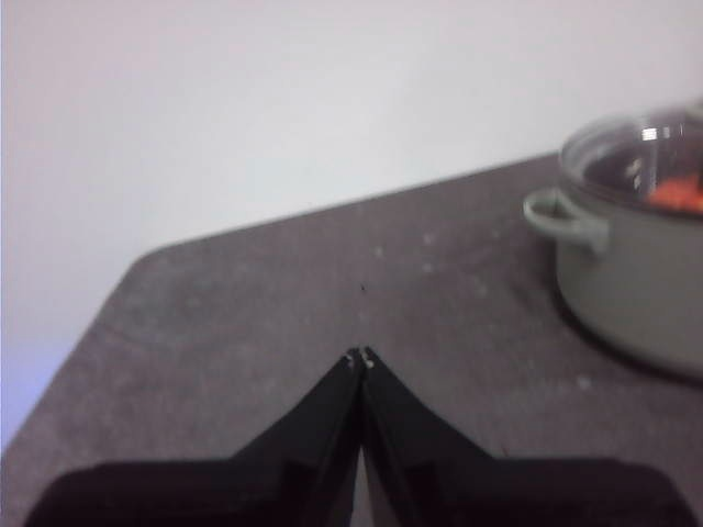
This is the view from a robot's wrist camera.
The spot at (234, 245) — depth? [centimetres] around 75.8 centimetres
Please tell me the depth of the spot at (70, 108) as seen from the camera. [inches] around 27.6 inches
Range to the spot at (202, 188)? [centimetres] around 77.7 centimetres
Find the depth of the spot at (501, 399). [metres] around 0.378 metres
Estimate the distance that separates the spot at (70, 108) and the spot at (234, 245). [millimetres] around 291 millimetres
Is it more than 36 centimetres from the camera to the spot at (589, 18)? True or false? true
